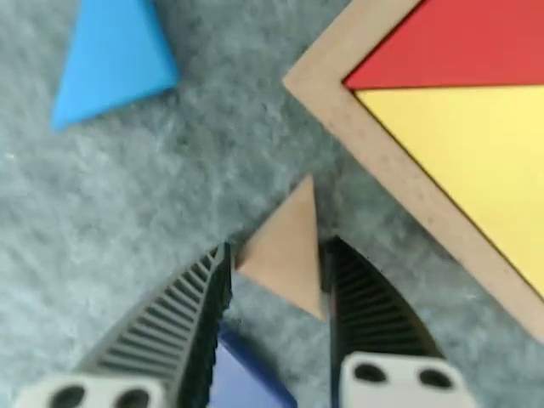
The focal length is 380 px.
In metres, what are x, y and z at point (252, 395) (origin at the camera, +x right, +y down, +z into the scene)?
(-0.006, 0.067, 0.136)

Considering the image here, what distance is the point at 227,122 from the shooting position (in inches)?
4.15

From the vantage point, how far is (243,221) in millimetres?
117

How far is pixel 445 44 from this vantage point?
0.09 m

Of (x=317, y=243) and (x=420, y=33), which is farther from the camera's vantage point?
(x=317, y=243)

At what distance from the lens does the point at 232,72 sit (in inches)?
3.94

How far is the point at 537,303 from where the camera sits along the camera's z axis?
0.397 ft

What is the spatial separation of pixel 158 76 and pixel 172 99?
0.01 m

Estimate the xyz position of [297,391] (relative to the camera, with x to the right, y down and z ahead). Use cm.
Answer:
(1.0, 7.0, 14.5)

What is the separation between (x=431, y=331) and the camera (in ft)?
0.44

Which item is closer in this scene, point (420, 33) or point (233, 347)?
point (420, 33)

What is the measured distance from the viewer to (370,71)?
92 mm

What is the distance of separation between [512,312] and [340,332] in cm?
7.1

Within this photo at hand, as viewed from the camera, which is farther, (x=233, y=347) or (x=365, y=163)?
(x=233, y=347)

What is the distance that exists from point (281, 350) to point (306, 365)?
0.01 m

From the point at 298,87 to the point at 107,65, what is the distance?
0.04 meters

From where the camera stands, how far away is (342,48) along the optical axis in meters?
0.09

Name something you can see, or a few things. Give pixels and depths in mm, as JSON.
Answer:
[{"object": "light blue triangle", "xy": [115, 54], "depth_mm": 88}, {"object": "square wooden tray", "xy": [382, 161], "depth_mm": 102}, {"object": "small tan triangle", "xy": [284, 258], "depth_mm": 116}, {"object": "grey felt", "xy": [127, 212], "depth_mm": 115}]
